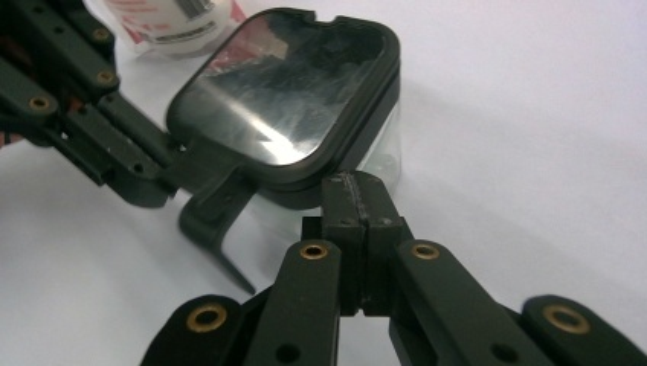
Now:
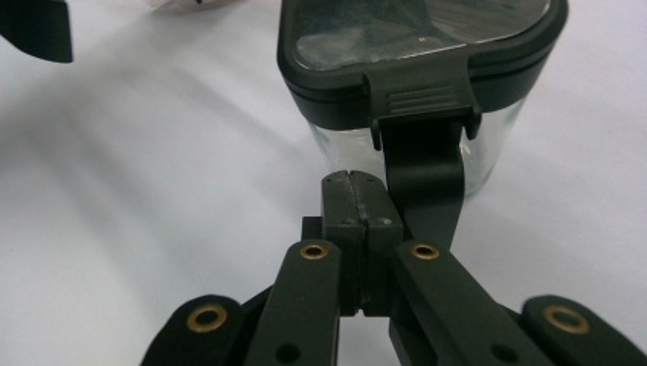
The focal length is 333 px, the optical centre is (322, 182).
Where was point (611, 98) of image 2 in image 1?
[534, 164]
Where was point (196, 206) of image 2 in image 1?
[161, 251]
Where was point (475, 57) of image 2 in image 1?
moved
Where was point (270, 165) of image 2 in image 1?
hidden
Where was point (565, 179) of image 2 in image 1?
[489, 239]
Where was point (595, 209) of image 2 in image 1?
[512, 269]
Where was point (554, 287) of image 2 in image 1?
hidden
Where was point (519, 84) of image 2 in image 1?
moved
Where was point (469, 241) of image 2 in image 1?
hidden
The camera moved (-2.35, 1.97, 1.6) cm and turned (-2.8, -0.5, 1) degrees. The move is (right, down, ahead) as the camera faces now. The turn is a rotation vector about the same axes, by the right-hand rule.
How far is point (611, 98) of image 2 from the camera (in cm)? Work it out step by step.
Same point in image 1: (534, 164)
Lens distortion: small
Corrected for the turn = (534, 164) rotated by (2.8, 0.5, -1) degrees = (539, 144)
Parallax in x = 539 - 611 = -72 px
Pixels from centre = 539 - 322 = 217 px
Depth = (focal length * move right - pixels from centre * move ahead) / parallax = (333 * (-2.35) - 217 * 1.6) / (-72) = (-782.55 - 347.2) / (-72) = -1129.75 / (-72) = 15.7 cm
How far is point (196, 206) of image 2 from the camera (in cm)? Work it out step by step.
Same point in image 1: (161, 251)
Lens distortion: small
Corrected for the turn = (161, 251) rotated by (2.8, 0.5, -1) degrees = (167, 237)
Parallax in y = 237 - 206 = 31 px
Pixels from centre = 237 - 182 = 55 px
Depth = (focal length * move down - pixels from centre * move ahead) / parallax = (333 * 1.97 - 55 * 1.6) / 31 = (656.01 - 88) / 31 = 568.01 / 31 = 18.3 cm
